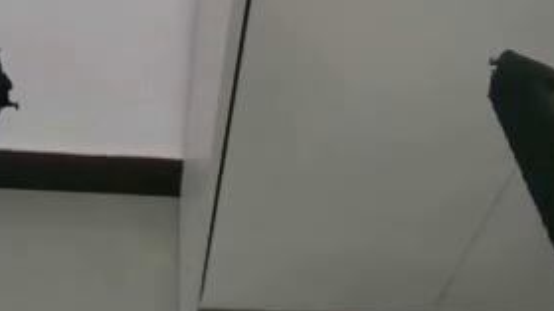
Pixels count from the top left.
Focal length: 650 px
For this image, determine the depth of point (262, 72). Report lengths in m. ~0.339 metres.
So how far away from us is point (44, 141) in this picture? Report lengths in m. ~0.612 metres.
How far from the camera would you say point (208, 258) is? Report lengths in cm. ~45.4 centimetres.
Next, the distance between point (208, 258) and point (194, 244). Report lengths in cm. ~1.9 centimetres.
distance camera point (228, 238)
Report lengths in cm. ~43.9 centimetres.
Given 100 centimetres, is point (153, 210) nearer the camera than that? Yes.
